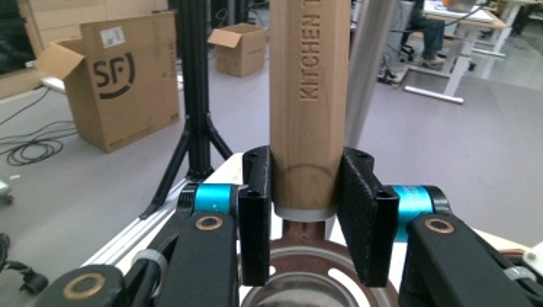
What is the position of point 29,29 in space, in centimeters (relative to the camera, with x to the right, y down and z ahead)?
(-169.4, -86.5, 222.3)

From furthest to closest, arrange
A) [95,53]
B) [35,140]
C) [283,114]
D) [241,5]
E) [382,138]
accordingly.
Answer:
[241,5]
[382,138]
[35,140]
[95,53]
[283,114]

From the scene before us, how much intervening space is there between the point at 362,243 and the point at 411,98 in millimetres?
2976

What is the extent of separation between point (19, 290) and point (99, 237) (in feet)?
0.919

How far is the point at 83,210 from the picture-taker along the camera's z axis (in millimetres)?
1342

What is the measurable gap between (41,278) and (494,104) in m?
3.413

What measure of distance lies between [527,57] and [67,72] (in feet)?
18.886

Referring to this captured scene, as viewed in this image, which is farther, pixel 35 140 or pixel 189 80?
pixel 35 140

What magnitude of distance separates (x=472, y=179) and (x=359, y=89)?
1.936 metres

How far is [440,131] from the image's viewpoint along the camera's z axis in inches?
88.48

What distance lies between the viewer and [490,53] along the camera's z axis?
4.448m

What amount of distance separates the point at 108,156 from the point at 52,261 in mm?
681

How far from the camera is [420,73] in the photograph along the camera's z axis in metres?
3.395

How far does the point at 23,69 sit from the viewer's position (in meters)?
2.278

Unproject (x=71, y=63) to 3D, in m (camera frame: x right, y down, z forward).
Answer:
(-0.888, -0.401, 1.408)

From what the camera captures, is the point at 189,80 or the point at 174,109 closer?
the point at 189,80

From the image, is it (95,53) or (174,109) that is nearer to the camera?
(95,53)

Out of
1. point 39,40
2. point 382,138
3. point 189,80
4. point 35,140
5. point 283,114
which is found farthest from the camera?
point 39,40

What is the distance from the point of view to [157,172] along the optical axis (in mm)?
1602

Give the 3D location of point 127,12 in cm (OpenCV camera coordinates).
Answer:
(-125.3, -122.3, 275.2)

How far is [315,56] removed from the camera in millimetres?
87

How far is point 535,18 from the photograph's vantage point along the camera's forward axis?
17.581 ft

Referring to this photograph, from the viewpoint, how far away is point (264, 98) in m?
2.502
